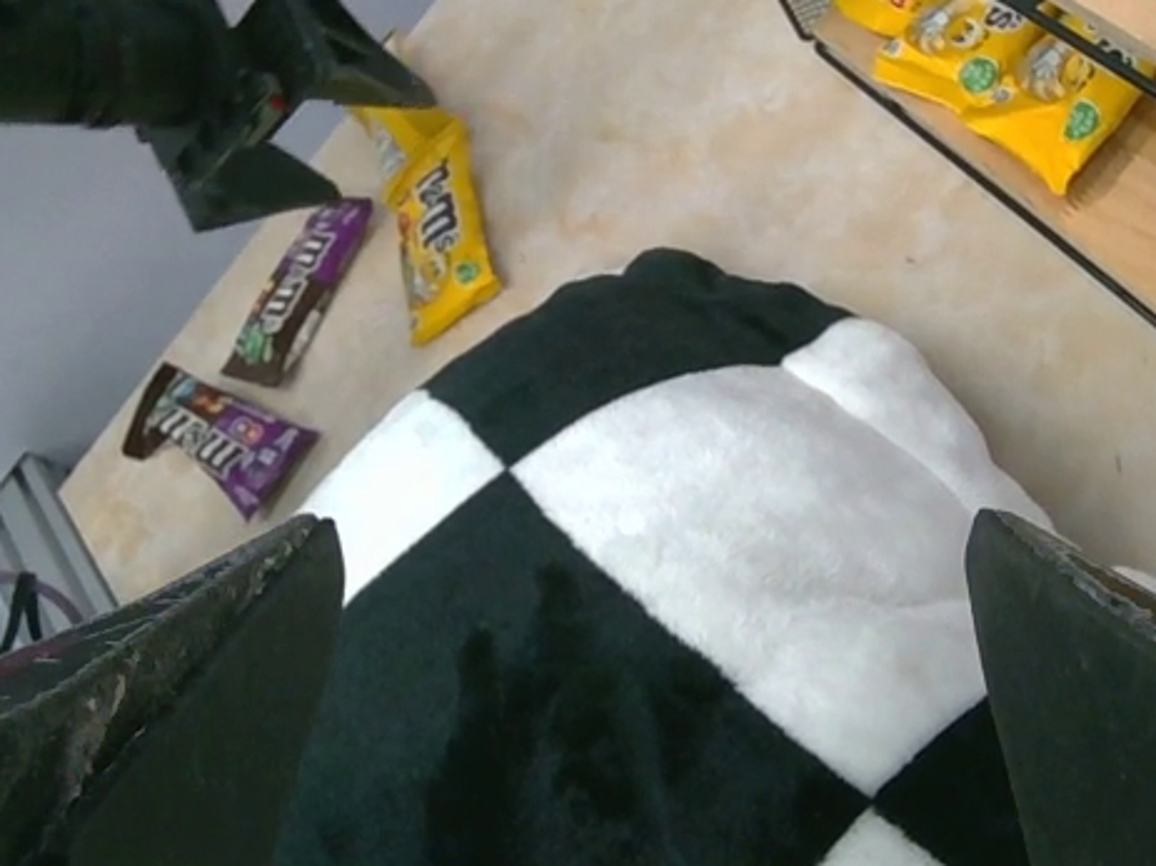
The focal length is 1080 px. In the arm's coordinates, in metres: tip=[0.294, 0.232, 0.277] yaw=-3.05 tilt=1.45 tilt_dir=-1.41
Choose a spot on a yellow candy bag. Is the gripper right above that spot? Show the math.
Yellow candy bag: pixel (1067, 103)
Spot straight below the gripper: (891, 714)
Error right in the picture ~ 0.063 m
Error up in the picture ~ 0.256 m
Picture right, in the arm's axes = (cos(yaw), sin(yaw)) = (cos(-3.05), sin(-3.05)) = (-0.996, -0.091)
Picture up, in the arm's axes = (-sin(yaw), cos(yaw)) = (0.091, -0.996)
Move = error right * picture right + error up * picture up = 0.063 * (-0.996, -0.091) + 0.256 * (0.091, -0.996) = (-0.039, -0.261) m
New position = tip + move = (0.294, 0.232) + (-0.039, -0.261) = (0.255, -0.029) m
Length of the move = sqrt((-0.039)**2 + (-0.261)**2) = 0.264 m
Lined up (within 0.02 m)? 0.264 >= 0.02, so no
